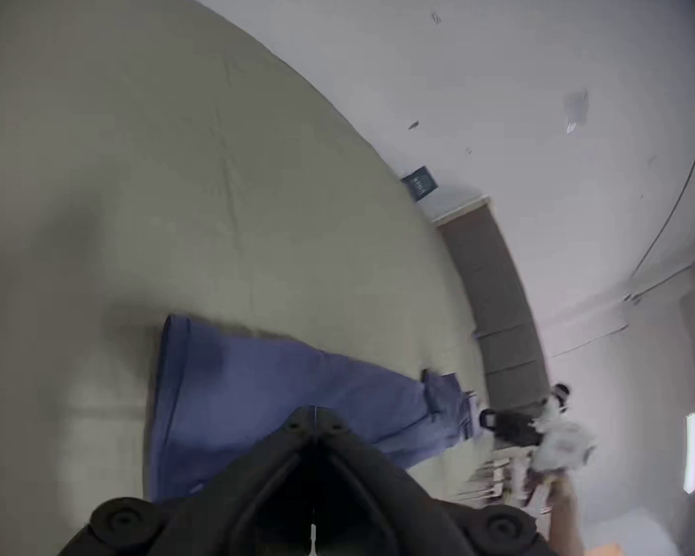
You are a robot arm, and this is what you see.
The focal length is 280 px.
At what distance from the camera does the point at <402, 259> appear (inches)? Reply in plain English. Looks like 26.1 inches.
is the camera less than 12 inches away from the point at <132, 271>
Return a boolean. True
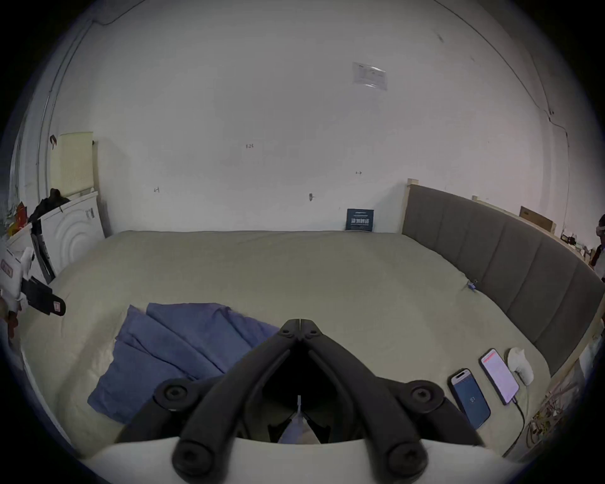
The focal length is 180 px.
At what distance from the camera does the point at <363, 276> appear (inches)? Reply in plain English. Looks like 22.5 inches.
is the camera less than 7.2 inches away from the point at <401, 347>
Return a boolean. False
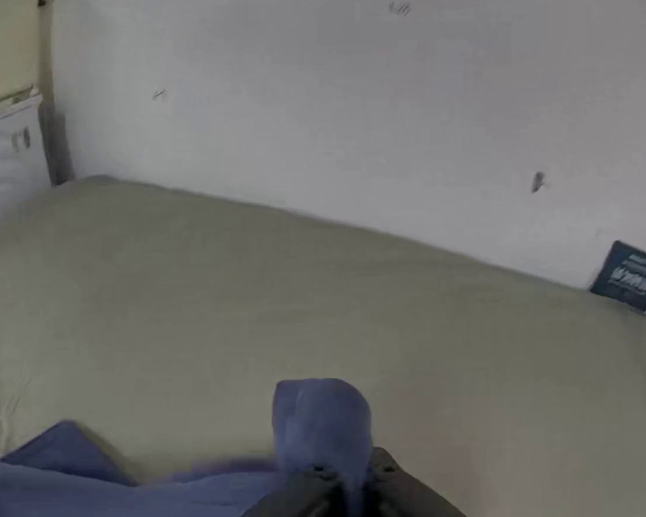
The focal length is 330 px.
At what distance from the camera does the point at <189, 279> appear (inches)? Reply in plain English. Looks like 20.9 inches.
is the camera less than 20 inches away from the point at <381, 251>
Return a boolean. False
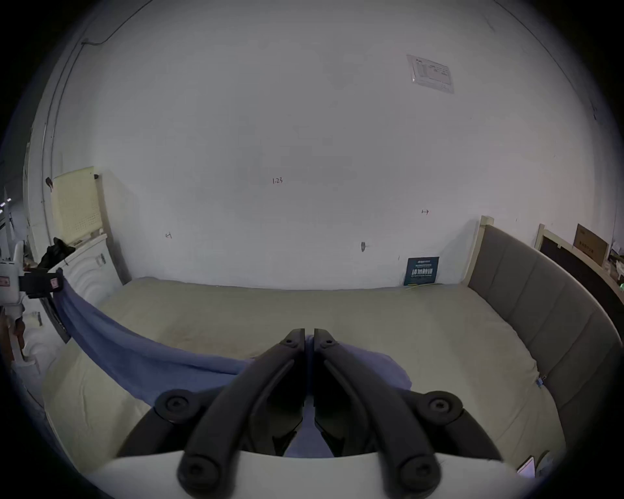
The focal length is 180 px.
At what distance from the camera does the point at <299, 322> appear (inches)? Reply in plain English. Looks like 24.2 inches.
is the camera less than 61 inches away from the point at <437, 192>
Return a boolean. True
